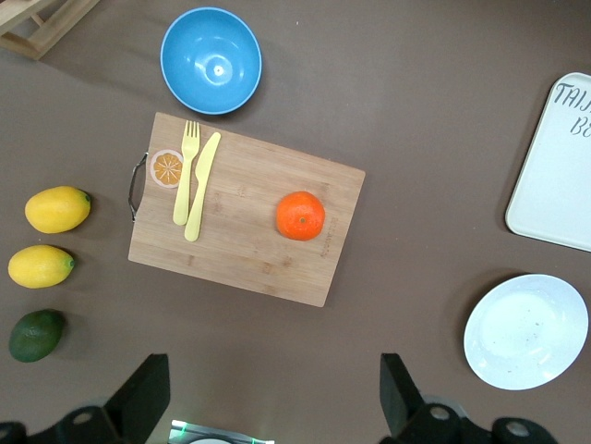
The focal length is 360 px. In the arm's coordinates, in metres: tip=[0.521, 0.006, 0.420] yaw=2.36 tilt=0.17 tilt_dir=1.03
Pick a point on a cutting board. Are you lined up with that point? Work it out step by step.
Cutting board: pixel (241, 252)
Where the gripper would land: (280, 204)
Offset right in the image: about -0.067 m
Offset up in the image: about -0.083 m
Image right, in the arm's axes = (cos(yaw), sin(yaw)) = (cos(2.36), sin(2.36)) = (-0.710, 0.704)
Image up, in the arm's axes = (-sin(yaw), cos(yaw)) = (-0.704, -0.710)
Move = offset right * image right + offset up * image up = -0.067 * (-0.710, 0.704) + (-0.083) * (-0.704, -0.710) = (0.106, 0.012) m
Target = tip + move = (0.521, 0.006) + (0.106, 0.012) = (0.627, 0.018) m
Distance to move = sqrt(0.106^2 + 0.012^2) = 0.107 m
Lined up (within 0.02 m)? 0.107 >= 0.02, so no
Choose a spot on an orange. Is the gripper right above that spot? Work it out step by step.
Orange: pixel (300, 210)
Where the gripper would land: (280, 204)
Offset right in the image: about 0.028 m
Offset up in the image: about -0.005 m
Image right, in the arm's axes = (cos(yaw), sin(yaw)) = (cos(2.36), sin(2.36)) = (-0.710, 0.704)
Image up, in the arm's axes = (-sin(yaw), cos(yaw)) = (-0.704, -0.710)
Move = offset right * image right + offset up * image up = 0.028 * (-0.710, 0.704) + (-0.005) * (-0.704, -0.710) = (-0.016, 0.023) m
Target = tip + move = (0.521, 0.006) + (-0.016, 0.023) = (0.505, 0.029) m
Distance to move = sqrt((-0.016)^2 + 0.023^2) = 0.028 m
Lined up (within 0.02 m)? 0.028 >= 0.02, so no
